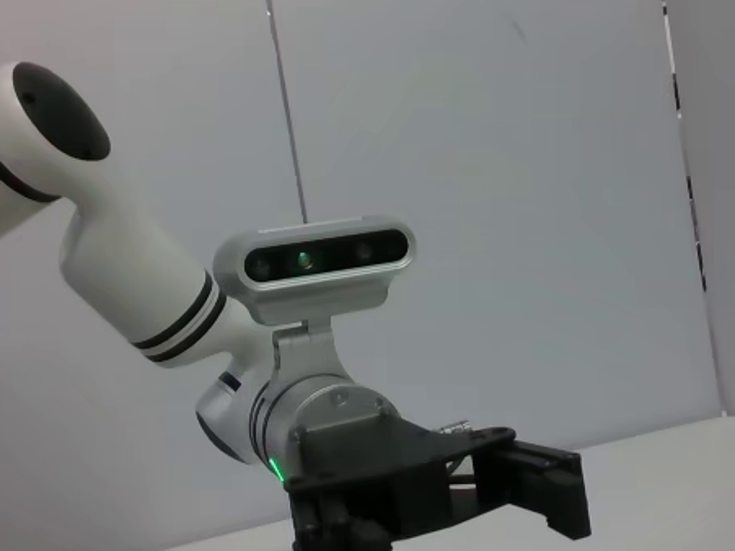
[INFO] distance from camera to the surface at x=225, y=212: 34.2 inches
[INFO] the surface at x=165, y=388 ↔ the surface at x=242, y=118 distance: 9.5 inches
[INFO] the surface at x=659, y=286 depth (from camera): 37.6 inches
